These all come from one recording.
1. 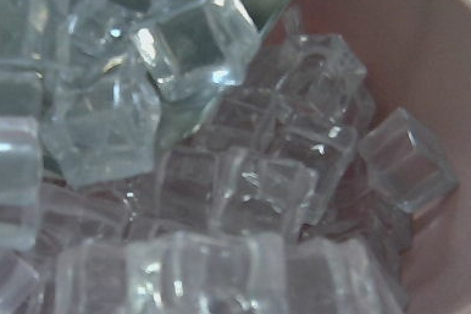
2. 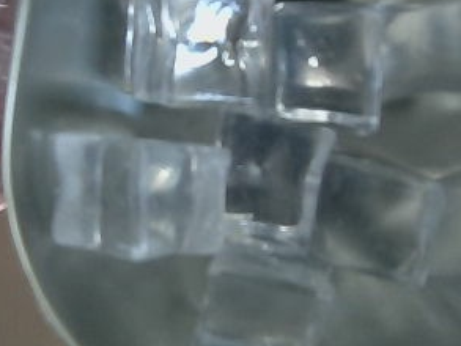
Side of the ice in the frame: left.
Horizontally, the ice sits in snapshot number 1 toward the right.
